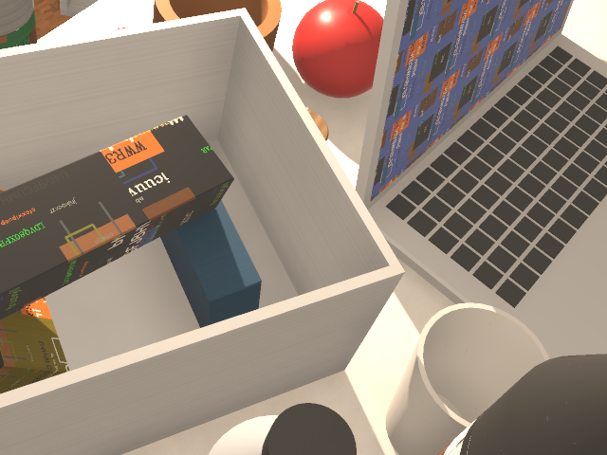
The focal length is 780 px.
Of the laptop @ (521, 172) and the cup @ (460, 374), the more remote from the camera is the laptop.
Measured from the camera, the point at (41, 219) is 14 inches away.
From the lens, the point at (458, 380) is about 19 inches away.
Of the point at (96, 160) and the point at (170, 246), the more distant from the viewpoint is the point at (170, 246).
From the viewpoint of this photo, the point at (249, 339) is 15 inches away.
